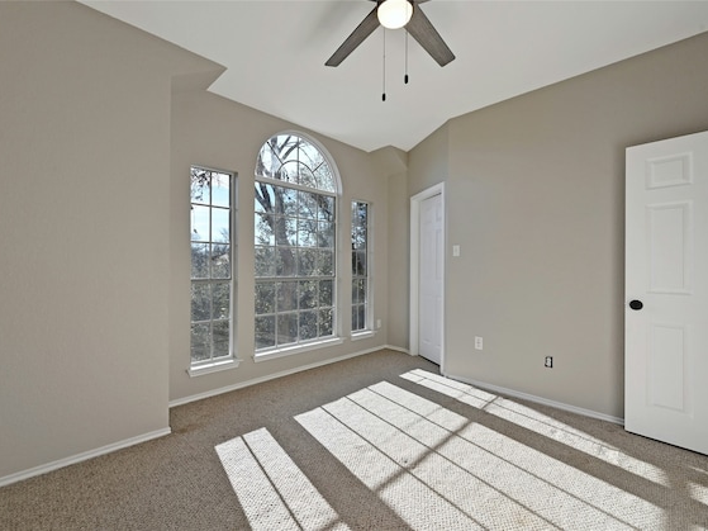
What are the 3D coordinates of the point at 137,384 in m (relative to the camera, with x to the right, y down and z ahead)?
(-1.42, 0.78, 2.28)

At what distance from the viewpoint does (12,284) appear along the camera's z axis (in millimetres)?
1845

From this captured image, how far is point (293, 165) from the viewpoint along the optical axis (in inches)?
149

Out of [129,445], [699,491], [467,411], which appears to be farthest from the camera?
[467,411]

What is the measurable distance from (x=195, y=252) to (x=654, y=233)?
344 cm

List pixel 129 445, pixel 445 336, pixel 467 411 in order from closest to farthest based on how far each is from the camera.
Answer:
pixel 129 445 → pixel 467 411 → pixel 445 336

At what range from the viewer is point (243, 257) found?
3.29 meters

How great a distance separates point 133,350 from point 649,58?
4016 mm

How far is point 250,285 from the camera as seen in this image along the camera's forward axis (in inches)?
131

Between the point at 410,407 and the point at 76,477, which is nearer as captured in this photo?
the point at 76,477

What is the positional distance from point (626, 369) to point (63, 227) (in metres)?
3.71

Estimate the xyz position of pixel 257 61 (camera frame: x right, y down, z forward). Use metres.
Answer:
(-0.73, -1.55, 2.66)

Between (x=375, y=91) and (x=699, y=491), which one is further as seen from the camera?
(x=375, y=91)

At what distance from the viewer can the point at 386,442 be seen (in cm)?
228

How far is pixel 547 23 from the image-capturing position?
2.23 m

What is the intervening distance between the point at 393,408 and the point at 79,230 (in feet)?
8.18

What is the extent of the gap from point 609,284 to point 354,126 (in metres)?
2.75

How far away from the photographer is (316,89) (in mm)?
3031

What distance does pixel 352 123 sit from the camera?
369 cm

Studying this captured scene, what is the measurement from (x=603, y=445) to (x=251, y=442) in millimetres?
2265

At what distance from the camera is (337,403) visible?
2.91 metres

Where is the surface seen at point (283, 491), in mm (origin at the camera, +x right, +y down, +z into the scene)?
(-368, 1167, 1806)

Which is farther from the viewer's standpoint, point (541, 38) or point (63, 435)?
point (541, 38)
